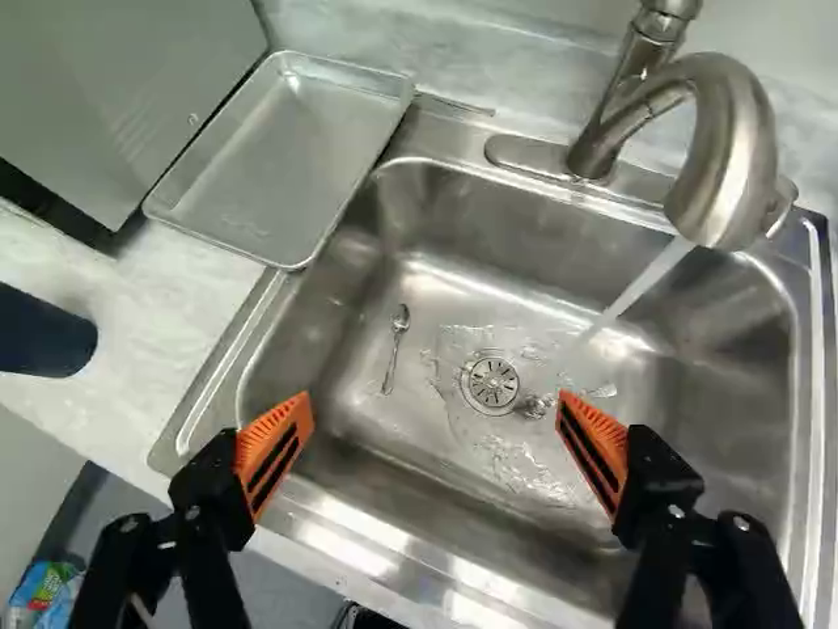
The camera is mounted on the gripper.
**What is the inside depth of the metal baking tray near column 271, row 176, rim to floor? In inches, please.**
0.8

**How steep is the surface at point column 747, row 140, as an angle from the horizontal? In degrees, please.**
23

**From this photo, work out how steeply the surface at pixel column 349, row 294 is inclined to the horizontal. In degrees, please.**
86

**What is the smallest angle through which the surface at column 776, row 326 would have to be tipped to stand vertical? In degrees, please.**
14

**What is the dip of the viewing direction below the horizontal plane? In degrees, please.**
69

